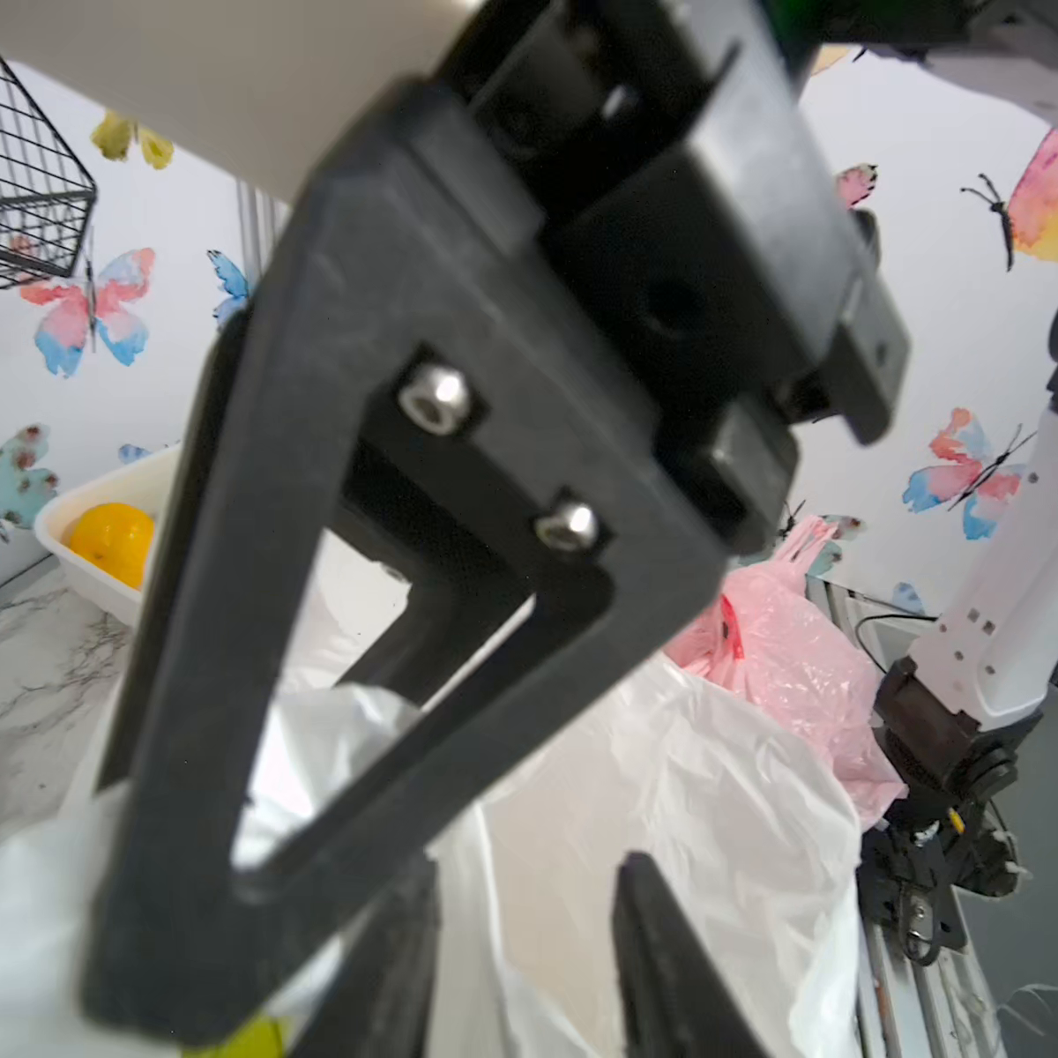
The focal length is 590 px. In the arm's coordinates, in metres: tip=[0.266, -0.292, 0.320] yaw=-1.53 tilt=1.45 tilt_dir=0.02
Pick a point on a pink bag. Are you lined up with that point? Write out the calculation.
Pink bag: pixel (763, 644)
Spot straight below the gripper: (516, 875)
Error right in the image ~ 0.196 m
Error up in the image ~ 0.245 m
Image right, in the arm's axes = (cos(yaw), sin(yaw)) = (cos(-1.53), sin(-1.53)) = (0.041, -0.999)
Image up, in the arm's axes = (-sin(yaw), cos(yaw)) = (0.999, 0.041)
Move = error right * image right + error up * image up = 0.196 * (0.041, -0.999) + 0.245 * (0.999, 0.041) = (0.253, -0.186) m
New position = tip + move = (0.266, -0.292) + (0.253, -0.186) = (0.519, -0.478) m
Length of the move = sqrt(0.253**2 + (-0.186)**2) = 0.314 m
Lined up (within 0.02 m)? 0.314 >= 0.02, so no
